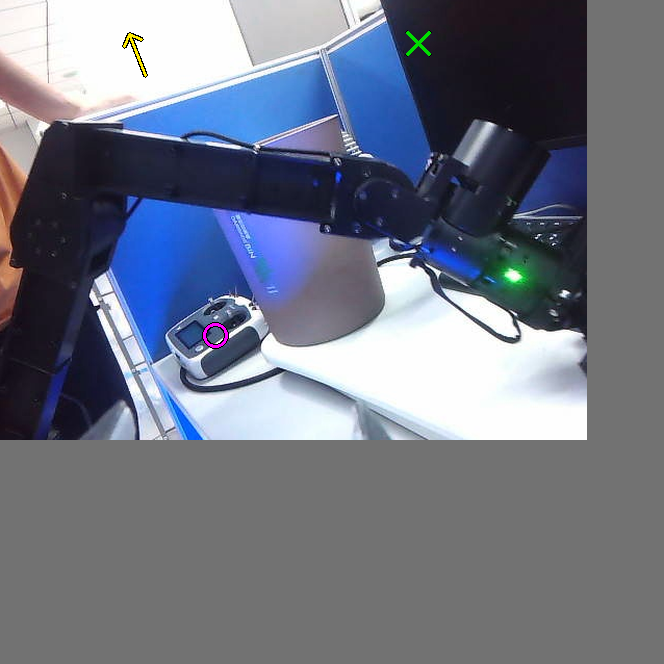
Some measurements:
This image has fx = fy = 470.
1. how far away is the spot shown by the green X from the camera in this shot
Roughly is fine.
Judging by eye, the spot shown by the green X is 0.63 meters from the camera.
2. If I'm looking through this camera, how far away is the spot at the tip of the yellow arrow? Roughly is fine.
The spot at the tip of the yellow arrow appears at a camera distance of 2.04 meters.
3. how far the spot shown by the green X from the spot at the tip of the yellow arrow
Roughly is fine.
The Euclidean distance from the spot shown by the green X to the spot at the tip of the yellow arrow measures 1.75 meters.
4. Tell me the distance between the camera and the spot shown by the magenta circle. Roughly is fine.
The spot shown by the magenta circle is at a depth of 0.75 meters.
